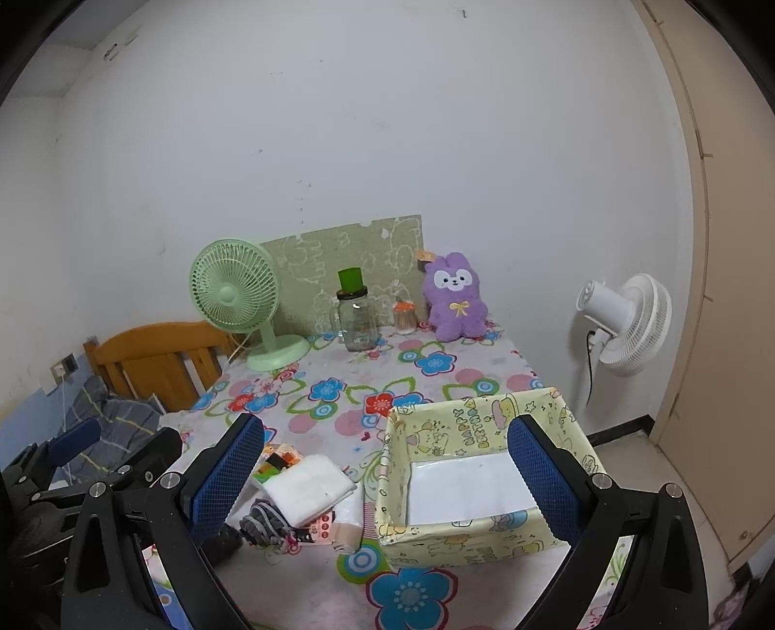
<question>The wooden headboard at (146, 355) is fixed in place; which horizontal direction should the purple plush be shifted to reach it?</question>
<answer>left</answer>
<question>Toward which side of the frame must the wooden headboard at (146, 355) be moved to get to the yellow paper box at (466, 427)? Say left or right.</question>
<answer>right</answer>
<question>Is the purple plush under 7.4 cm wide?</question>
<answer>no</answer>
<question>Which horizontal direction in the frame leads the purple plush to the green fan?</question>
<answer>left</answer>
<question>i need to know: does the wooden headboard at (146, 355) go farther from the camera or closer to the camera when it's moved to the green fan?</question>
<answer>closer</answer>
